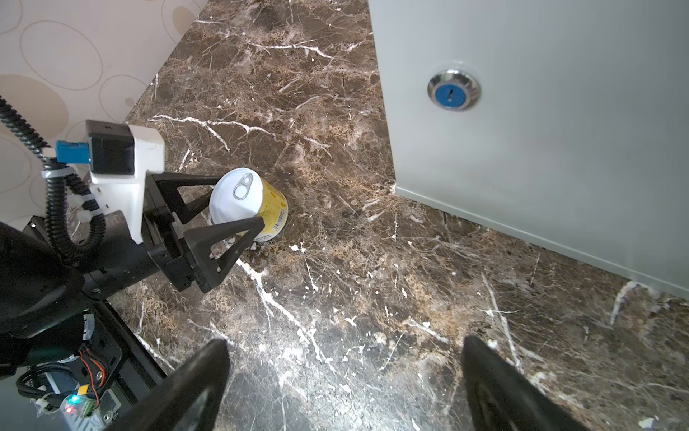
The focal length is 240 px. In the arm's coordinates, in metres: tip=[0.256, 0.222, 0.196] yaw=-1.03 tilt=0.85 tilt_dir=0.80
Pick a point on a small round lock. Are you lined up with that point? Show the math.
Small round lock: at (453, 87)
Where the gripper would land if it went straight down: (389, 321)
Gap right in the image ≈ 0.058 m
Gap up in the image ≈ 0.112 m
Image right, in the arm's axes = (cos(yaw), sin(yaw)) = (cos(-1.03), sin(-1.03)) = (0.515, -0.857)
Image up, in the arm's axes = (-sin(yaw), cos(yaw)) = (0.857, 0.515)
Move = gap right · image right + gap up · image up = 0.058 · (0.515, -0.857) + 0.112 · (0.857, 0.515) = (0.126, 0.008) m
Goal = tip + move = (0.256, 0.222) + (0.126, 0.008) = (0.382, 0.230) m
Length of the move = √(0.126² + 0.008²) = 0.126 m
Lined up (within 0.02 m)? 0.126 ≥ 0.02, so no
